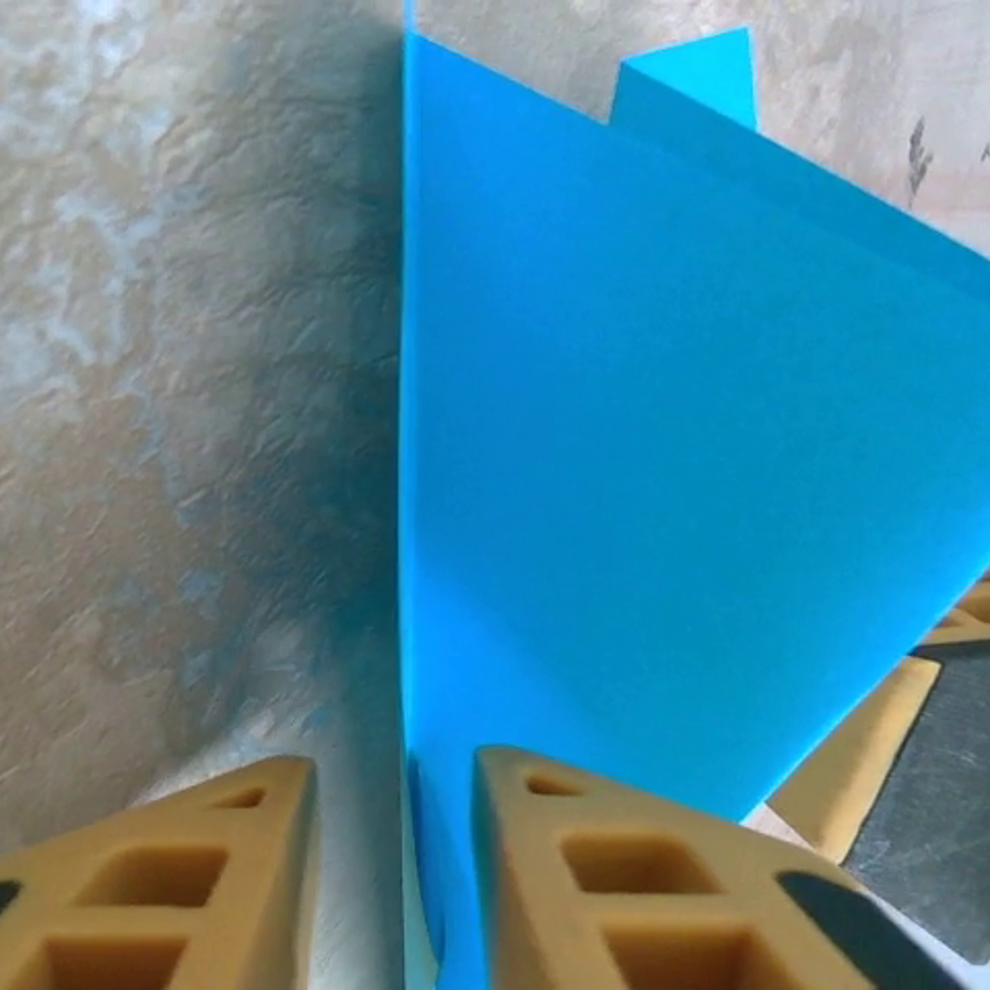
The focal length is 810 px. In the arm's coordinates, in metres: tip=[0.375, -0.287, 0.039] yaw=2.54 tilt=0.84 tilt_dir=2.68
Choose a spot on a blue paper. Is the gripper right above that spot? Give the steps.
Blue paper: pixel (727, 421)
Where the gripper would land: (276, 713)
Error right in the image ~ 0.025 m
Error up in the image ~ 0.044 m
Image right, in the arm's axes = (cos(yaw), sin(yaw)) = (cos(2.54), sin(2.54)) = (-0.824, 0.566)
Image up, in the arm's axes = (-sin(yaw), cos(yaw)) = (-0.566, -0.824)
Move = error right * image right + error up * image up = 0.025 * (-0.824, 0.566) + 0.044 * (-0.566, -0.824) = (-0.046, -0.022) m
Goal = tip + move = (0.375, -0.287) + (-0.046, -0.022) = (0.329, -0.309) m
Distance to move = sqrt((-0.046)**2 + (-0.022)**2) = 0.051 m
Lined up (within 0.02 m)? 0.051 >= 0.02, so no
